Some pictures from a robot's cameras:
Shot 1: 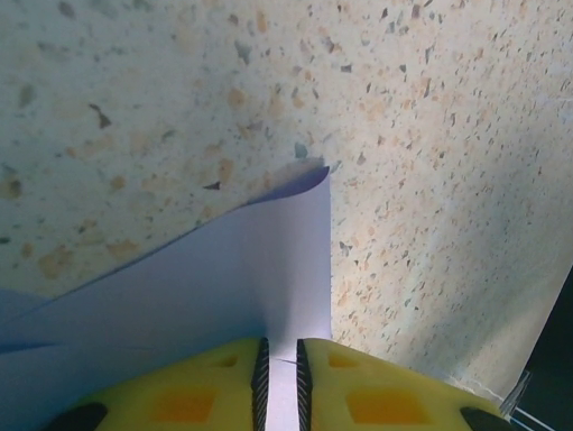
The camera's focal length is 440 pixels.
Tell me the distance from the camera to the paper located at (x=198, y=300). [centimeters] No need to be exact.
7
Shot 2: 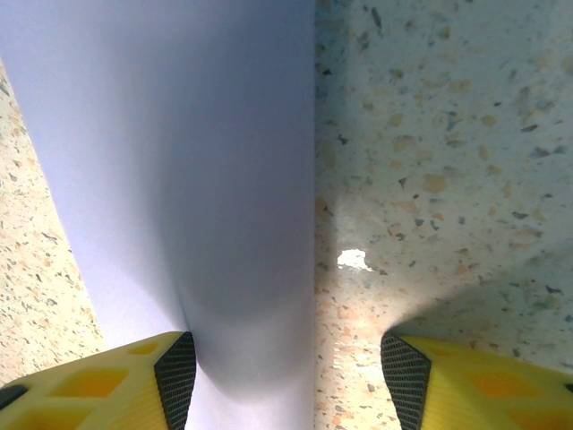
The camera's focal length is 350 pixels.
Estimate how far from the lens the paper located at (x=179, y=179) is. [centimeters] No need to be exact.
9
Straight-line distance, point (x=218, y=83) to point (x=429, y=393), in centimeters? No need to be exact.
8
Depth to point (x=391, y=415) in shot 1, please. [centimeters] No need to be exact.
7
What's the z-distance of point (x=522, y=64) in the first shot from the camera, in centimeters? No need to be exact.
15
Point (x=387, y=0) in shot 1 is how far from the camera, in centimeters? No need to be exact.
8
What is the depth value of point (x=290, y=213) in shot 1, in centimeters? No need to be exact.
8
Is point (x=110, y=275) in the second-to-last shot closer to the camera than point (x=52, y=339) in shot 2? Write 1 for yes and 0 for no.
1
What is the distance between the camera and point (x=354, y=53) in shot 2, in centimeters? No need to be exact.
6
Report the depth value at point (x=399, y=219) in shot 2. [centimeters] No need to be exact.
7
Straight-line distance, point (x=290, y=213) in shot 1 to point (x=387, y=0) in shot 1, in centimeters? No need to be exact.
4
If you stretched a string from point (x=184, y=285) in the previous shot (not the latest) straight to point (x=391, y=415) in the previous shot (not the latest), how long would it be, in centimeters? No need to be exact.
4
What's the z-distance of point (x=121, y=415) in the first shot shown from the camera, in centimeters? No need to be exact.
6
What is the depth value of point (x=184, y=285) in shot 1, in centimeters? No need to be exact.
7
